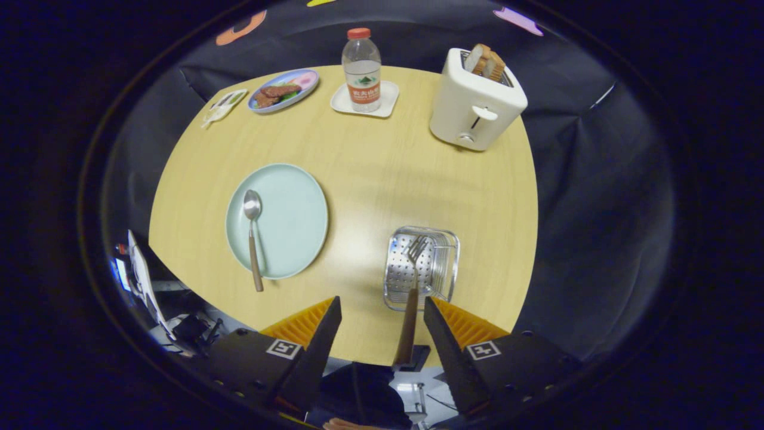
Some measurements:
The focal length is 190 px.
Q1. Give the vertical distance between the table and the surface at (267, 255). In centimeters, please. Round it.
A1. 0

